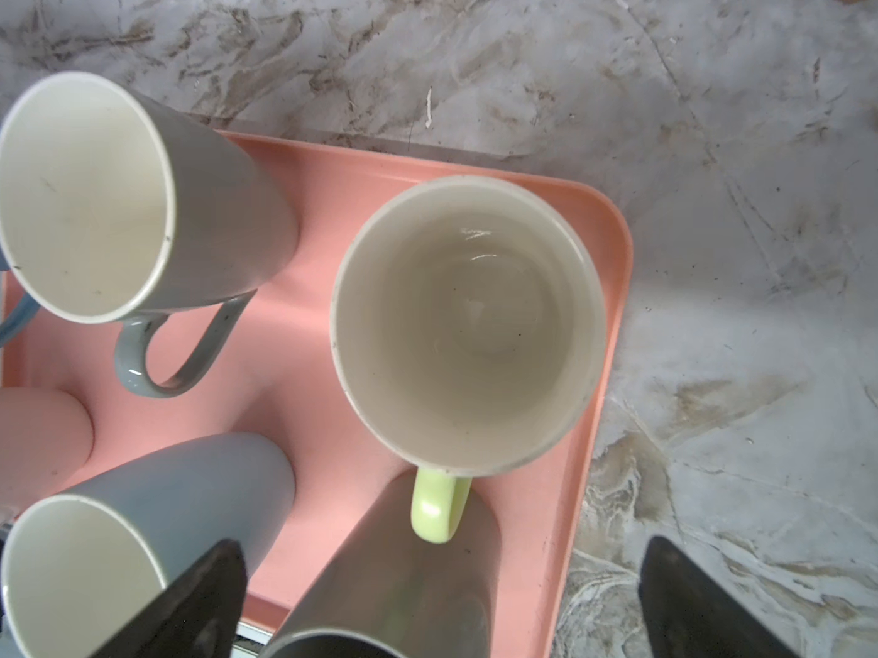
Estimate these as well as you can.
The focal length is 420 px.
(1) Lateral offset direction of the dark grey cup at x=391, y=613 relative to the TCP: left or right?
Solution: Going by the photo, left.
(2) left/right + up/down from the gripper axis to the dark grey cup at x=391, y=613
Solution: Shift 15 mm to the left and 49 mm down.
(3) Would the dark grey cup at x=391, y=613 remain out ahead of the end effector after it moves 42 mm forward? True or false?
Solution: False
